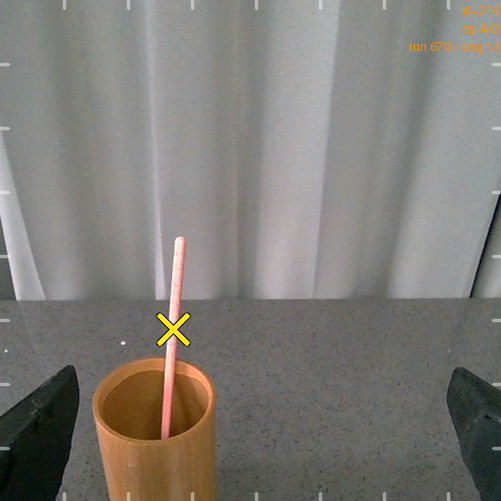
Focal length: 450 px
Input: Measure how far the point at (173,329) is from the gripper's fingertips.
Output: 0.230 m.
